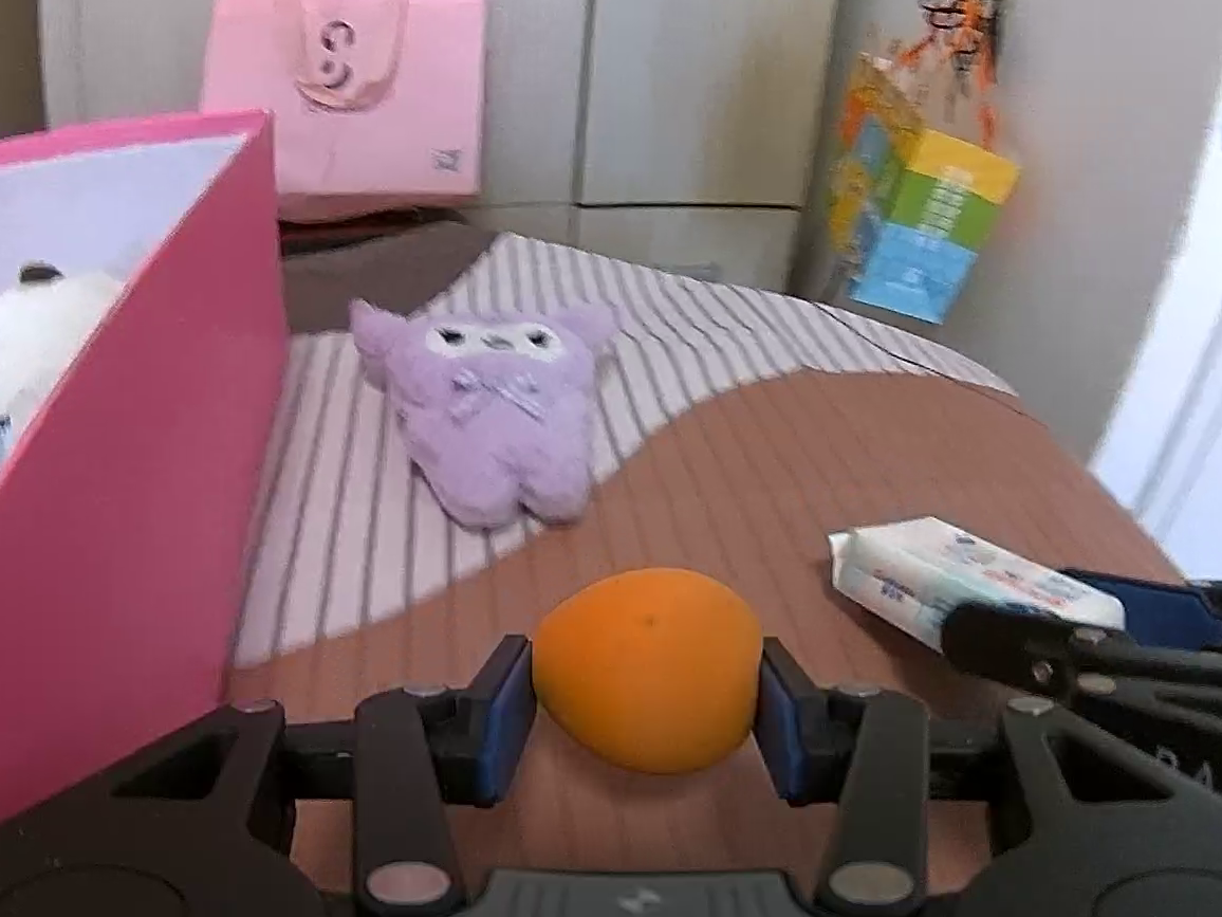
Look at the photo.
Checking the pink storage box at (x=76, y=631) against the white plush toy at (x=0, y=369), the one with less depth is the pink storage box.
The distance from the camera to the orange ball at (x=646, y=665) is 12.6 centimeters.
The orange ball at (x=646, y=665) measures 4.0 centimeters across.
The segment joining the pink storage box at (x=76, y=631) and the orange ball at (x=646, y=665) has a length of 9.3 centimeters.
